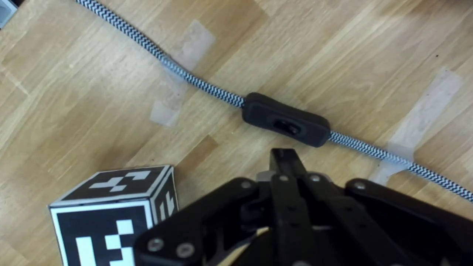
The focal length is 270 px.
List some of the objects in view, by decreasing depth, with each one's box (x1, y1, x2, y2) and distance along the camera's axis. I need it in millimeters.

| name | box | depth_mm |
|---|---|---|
| translucent tape strip | [369, 68, 463, 185] | 193 |
| black and white braided cord | [76, 0, 473, 202] | 179 |
| translucent tape strip | [150, 20, 215, 127] | 176 |
| black inline cord switch | [242, 92, 331, 147] | 170 |
| black and white cube | [49, 166, 178, 266] | 136 |

